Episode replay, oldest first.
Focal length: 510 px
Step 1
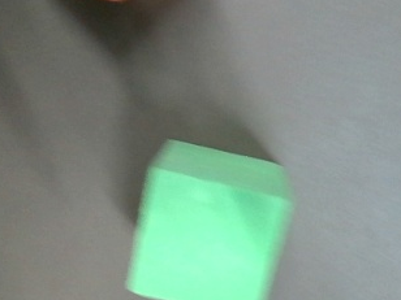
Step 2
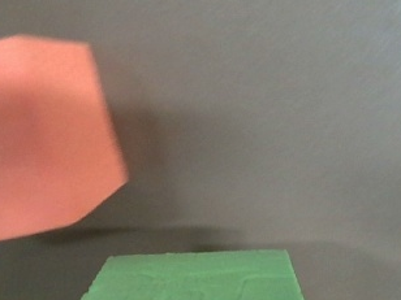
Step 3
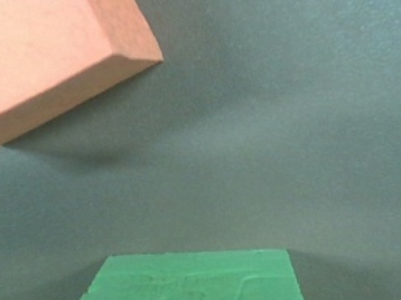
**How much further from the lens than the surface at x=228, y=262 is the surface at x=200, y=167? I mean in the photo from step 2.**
5.6 cm

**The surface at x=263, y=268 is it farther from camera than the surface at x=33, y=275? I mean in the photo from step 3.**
No

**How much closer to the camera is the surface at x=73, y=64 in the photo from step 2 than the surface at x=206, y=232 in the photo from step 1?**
2.8 cm

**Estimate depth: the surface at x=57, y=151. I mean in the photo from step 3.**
16.6 cm

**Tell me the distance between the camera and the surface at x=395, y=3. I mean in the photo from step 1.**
24.3 cm

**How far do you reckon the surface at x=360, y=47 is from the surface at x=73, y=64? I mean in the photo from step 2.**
10.8 cm

